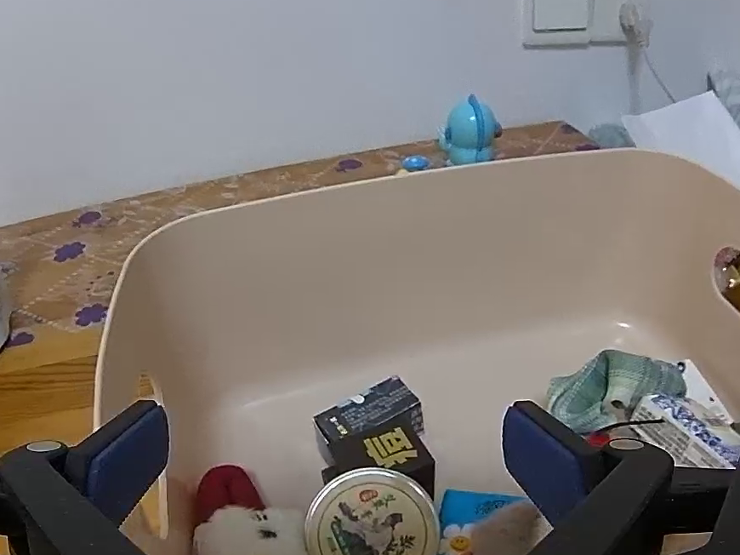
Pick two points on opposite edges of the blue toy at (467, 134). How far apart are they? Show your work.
True size ≈ 5.5 cm
Edges: (443, 150), (495, 118)
Apparent size = √((495 - 443)² + (150 - 118)²) = 61 px
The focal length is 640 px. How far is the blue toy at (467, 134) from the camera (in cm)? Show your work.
Depth = focal length × true size / apparent size = 640 × 5.5 / 61 = 57.7 cm
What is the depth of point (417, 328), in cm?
34.8
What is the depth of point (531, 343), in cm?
36.0
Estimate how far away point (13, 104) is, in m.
0.51
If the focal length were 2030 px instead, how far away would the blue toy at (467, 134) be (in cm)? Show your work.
Depth = focal length × true size / apparent size = 2030 × 5.5 / 61 = 183.0 cm
